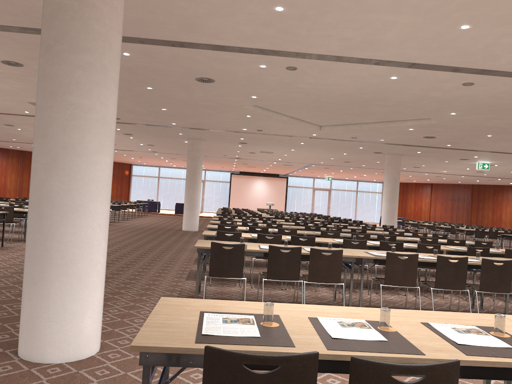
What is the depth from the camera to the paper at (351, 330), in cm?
242.0
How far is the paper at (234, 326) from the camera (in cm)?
233.8
